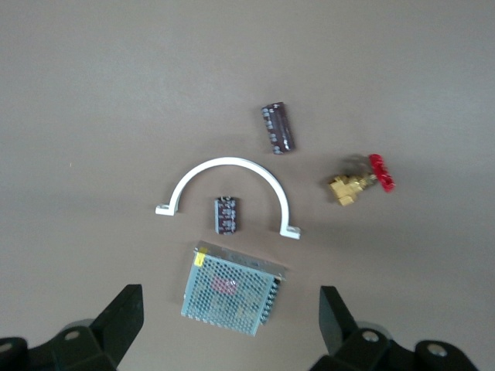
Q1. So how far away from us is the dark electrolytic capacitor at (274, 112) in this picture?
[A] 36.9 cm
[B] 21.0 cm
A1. [A]

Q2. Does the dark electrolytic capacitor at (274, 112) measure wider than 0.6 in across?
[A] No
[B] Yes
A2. [B]

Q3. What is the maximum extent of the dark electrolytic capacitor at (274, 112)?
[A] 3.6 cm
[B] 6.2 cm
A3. [B]

